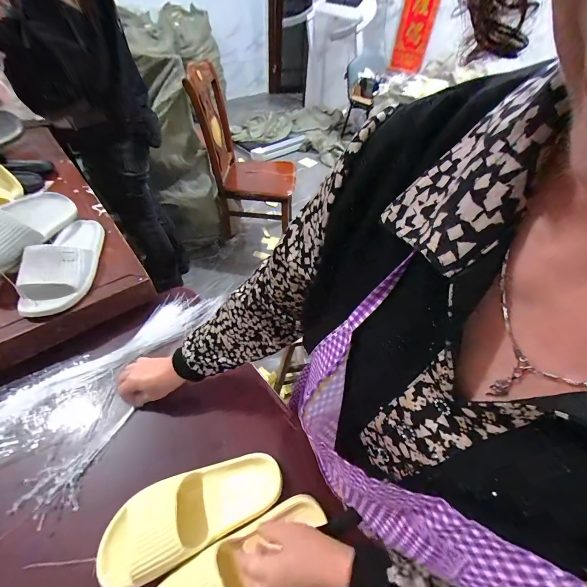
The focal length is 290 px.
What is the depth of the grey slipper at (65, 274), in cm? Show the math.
Opposite edges: (99, 223), (21, 315)
Actual span across the line of sight ~ 25.2 cm
Span in pixels = sqrt((99 - 21)**2 + (315 - 223)**2) = 121 px
Depth = focal length * actual span / span in pixels = 290 * 25.2 / 121 = 60.4 cm
